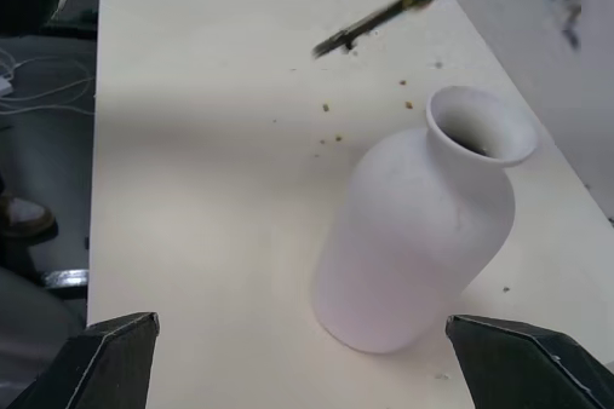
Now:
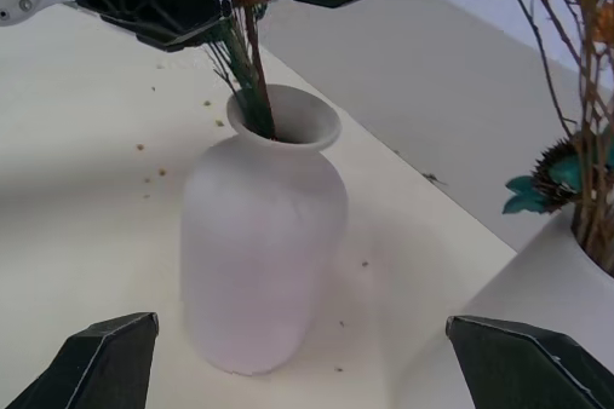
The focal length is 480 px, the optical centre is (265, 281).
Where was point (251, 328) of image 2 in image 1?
[373, 311]
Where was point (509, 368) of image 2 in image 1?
on the gripper
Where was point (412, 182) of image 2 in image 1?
[594, 223]
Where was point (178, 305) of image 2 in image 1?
[313, 266]
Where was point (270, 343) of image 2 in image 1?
[385, 330]
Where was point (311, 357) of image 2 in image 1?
[418, 358]
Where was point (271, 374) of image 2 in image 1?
[375, 359]
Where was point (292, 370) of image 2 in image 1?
[395, 363]
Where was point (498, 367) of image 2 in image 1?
on the gripper
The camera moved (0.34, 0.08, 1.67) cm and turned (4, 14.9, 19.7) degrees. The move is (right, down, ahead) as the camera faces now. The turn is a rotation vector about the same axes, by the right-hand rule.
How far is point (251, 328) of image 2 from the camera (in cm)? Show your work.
Same point in image 1: (373, 311)
Lens distortion: small
Corrected for the turn = (373, 311) rotated by (-4, -14.9, -19.7) degrees = (258, 327)
Disparity in x = 258 - 251 = 7 px, too small to triangulate
Estimated depth ≈ 23.4 cm
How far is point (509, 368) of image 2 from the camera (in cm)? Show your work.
Same point in image 1: it moves with the camera, so can't triangulate
Estimated depth ≈ 8.2 cm
